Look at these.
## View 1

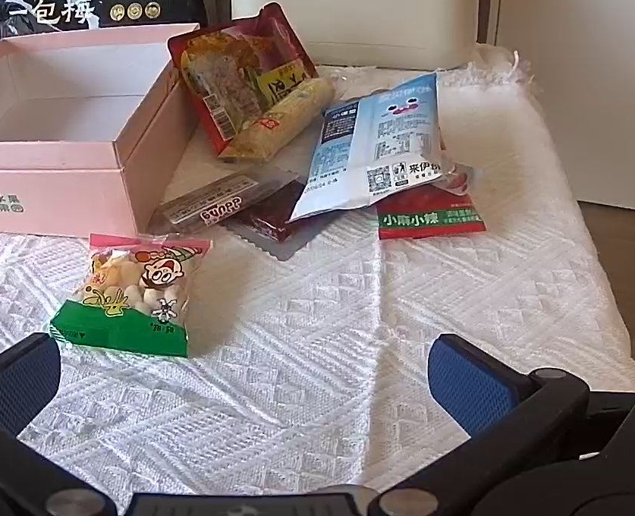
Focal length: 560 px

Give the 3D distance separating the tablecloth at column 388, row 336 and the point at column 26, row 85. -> Approx. 40.7 cm.
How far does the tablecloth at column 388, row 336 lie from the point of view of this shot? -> Approx. 27.7 cm.
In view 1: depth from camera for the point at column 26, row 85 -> Approx. 46.1 cm.
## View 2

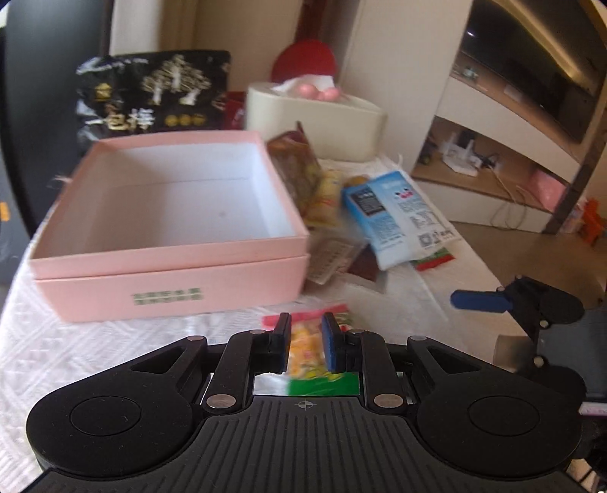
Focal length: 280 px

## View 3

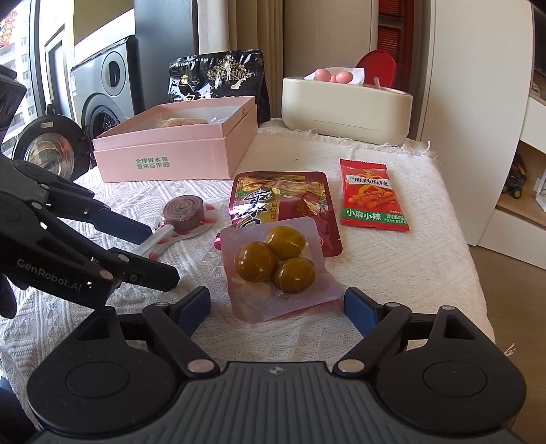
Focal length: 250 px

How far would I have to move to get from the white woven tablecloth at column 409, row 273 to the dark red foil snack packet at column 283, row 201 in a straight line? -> Approx. 11.9 cm.
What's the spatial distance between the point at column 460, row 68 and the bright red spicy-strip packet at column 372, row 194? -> Approx. 85.6 cm.
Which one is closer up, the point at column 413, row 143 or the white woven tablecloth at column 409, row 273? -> The white woven tablecloth at column 409, row 273.
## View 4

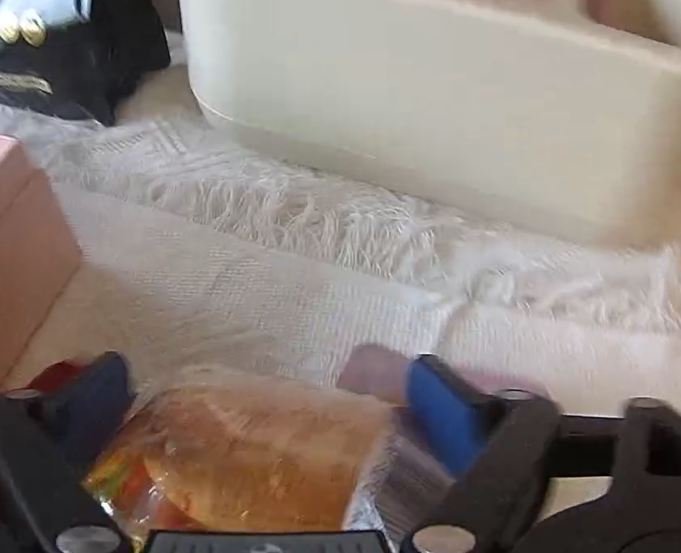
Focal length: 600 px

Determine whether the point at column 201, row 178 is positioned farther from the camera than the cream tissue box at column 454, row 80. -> Yes.
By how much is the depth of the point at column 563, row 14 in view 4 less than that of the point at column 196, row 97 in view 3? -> 27.3 cm.
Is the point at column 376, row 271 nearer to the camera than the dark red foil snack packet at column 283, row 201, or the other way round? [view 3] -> The point at column 376, row 271.
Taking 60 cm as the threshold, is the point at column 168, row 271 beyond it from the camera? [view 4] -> No.
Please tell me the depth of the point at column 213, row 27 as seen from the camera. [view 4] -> Approx. 22.4 cm.
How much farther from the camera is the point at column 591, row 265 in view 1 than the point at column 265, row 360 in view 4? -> 8.4 cm.
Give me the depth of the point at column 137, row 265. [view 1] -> Approx. 28.5 cm.
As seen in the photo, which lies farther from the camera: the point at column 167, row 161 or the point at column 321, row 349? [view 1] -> The point at column 167, row 161.
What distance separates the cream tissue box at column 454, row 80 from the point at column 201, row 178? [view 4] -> Approx. 13.9 cm.
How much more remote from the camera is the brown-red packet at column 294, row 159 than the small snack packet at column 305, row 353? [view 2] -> Approx. 12.3 cm.
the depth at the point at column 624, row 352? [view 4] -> Approx. 23.2 cm.
